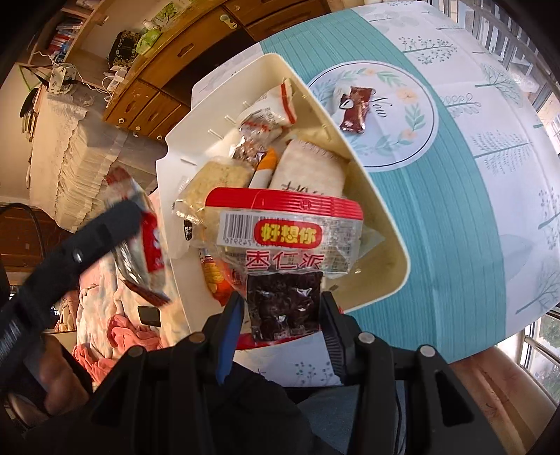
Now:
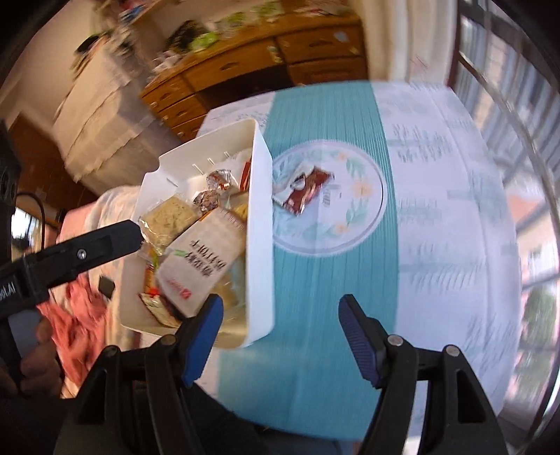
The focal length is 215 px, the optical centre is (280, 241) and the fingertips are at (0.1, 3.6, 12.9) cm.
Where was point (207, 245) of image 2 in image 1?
[303, 184]
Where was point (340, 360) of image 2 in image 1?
[464, 267]
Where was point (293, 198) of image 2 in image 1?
[348, 118]
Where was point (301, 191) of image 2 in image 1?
[353, 110]
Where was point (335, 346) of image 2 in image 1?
[457, 255]
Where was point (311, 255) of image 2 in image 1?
[395, 167]
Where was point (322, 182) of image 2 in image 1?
[368, 98]
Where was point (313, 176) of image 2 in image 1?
[355, 94]
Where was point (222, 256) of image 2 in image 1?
[327, 192]
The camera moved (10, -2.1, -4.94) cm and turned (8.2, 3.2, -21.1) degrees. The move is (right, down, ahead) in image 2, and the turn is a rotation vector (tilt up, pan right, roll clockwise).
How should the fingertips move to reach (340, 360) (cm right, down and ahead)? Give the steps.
Same point in image 1: (464, 267)
Lens distortion: too large to triangulate
Estimated depth ≈ 22.6 cm
Right of the camera ≈ 7.3 cm
Down from the camera ≈ 14.6 cm
From the fingertips = (right, down, depth) - fingertips = (7.3, 14.6, 22.6) - (0.1, 3.6, 12.9) = (7.2, 11.0, 9.7) cm
Would closing now pinch that exact spot? no
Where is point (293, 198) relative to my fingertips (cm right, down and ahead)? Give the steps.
Same point in image 1: (348, 118)
Lens distortion: too large to triangulate
Estimated depth ≈ 30.5 cm
Right of the camera = (x - centre x) * depth / focal length = (293 - 280) * 30.5 / 215 = 1.8 cm
Down from the camera = (y - centre y) * depth / focal length = (198 - 241) * 30.5 / 215 = -6.1 cm
From the fingertips = (right, down, depth) - fingertips = (1.8, -6.1, 30.5) - (0.1, 3.6, 12.9) = (1.7, -9.7, 17.6) cm
Would closing now pinch that exact spot? no
